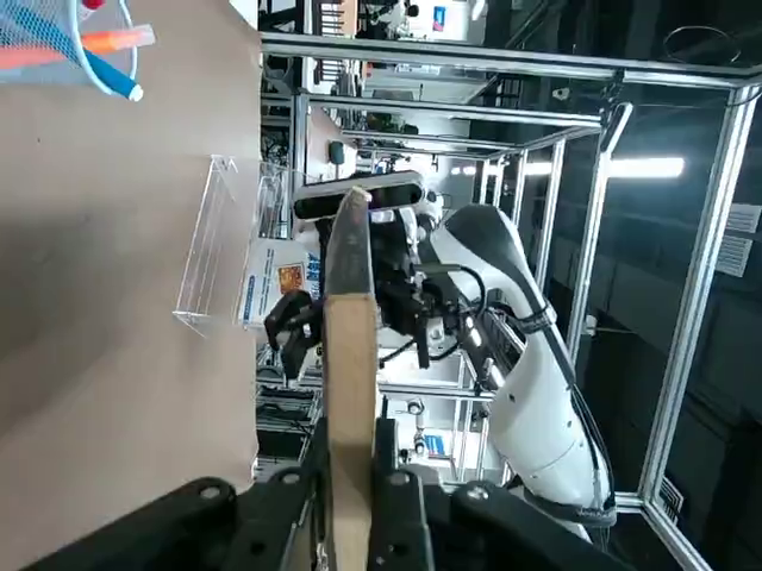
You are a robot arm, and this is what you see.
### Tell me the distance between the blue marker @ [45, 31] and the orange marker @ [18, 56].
Best guess: 3.4 centimeters.

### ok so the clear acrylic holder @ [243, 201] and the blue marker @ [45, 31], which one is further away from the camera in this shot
The clear acrylic holder is farther.

